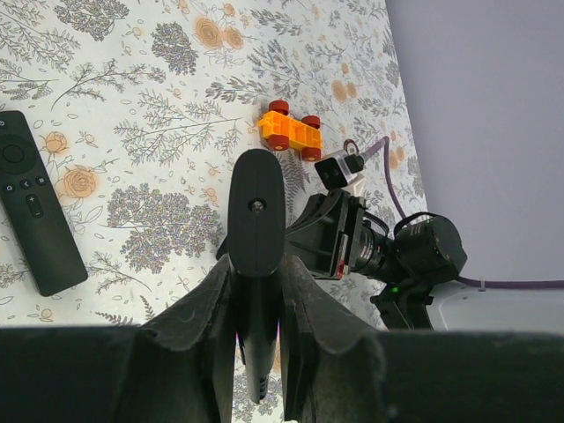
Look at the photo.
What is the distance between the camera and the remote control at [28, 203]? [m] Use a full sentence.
The remote control at [28, 203] appears at a camera distance of 0.293 metres.

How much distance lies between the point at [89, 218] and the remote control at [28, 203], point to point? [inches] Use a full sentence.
A straight line from the point at [89, 218] to the remote control at [28, 203] would be 2.1 inches long.

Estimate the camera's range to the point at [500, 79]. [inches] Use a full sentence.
In camera coordinates, the point at [500, 79] has a depth of 28.6 inches.

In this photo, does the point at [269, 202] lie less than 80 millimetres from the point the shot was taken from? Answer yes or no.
no

